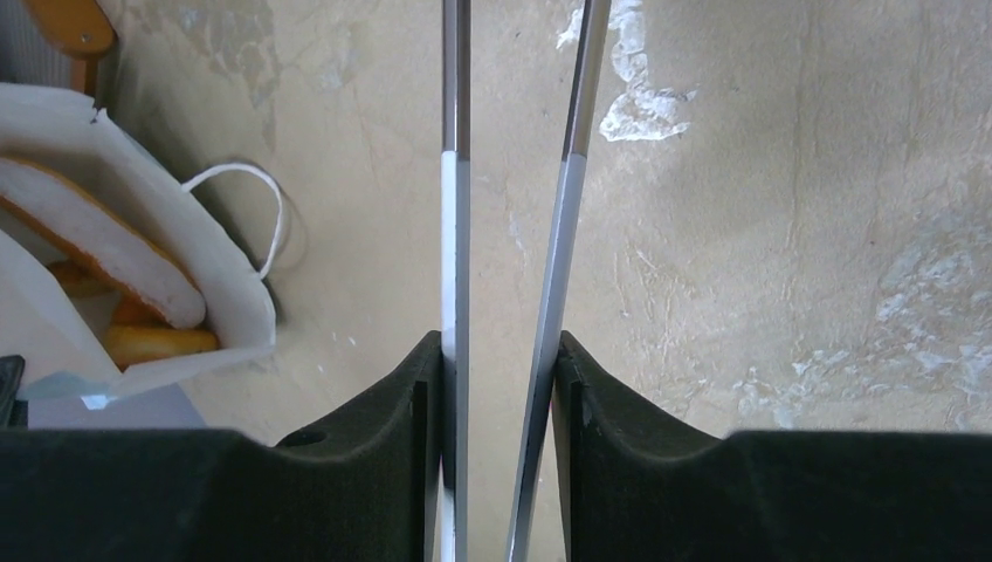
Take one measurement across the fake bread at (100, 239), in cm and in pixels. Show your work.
Real size: about 4.8 cm
Edges: (81, 265), (117, 218)
Size in the image = sqrt((117 - 81)^2 + (265 - 218)^2) = 59 px
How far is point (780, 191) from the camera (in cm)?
16.7
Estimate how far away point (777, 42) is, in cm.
15.1
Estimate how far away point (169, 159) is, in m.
0.42
